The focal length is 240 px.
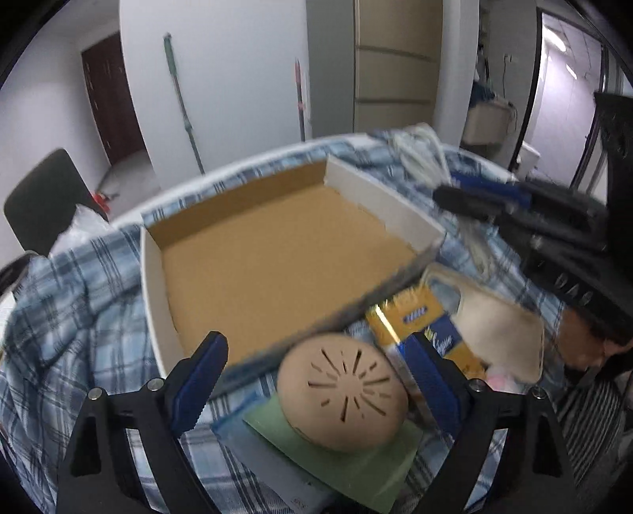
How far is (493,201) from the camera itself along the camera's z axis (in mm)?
100

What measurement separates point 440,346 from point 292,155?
1.212ft

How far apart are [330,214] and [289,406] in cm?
20.5

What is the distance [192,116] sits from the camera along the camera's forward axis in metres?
0.933

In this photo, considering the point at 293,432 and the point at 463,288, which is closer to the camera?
the point at 293,432

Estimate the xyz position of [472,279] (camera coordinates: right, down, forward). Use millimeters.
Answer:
(156, 12, 206)

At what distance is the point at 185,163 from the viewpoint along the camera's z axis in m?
1.086

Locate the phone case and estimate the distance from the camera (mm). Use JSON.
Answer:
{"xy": [503, 332], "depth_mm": 163}

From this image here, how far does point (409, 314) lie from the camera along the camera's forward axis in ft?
0.516

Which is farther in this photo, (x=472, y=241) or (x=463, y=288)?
(x=463, y=288)

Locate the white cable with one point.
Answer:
(423, 154)

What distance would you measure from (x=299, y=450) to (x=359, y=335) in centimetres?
9.5

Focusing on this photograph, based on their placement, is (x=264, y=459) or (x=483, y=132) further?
(x=483, y=132)

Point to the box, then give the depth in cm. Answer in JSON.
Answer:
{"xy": [277, 253], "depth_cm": 22.9}

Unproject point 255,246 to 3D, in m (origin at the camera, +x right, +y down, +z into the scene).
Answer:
(-0.060, -0.020, 0.236)

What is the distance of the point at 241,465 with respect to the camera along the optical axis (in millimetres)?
112

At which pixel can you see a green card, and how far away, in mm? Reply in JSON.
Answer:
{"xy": [336, 455], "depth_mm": 99}

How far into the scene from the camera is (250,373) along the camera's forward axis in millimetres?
144

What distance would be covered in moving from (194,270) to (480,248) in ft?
0.783

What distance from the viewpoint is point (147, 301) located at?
0.482 feet

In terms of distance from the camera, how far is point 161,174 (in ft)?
3.477
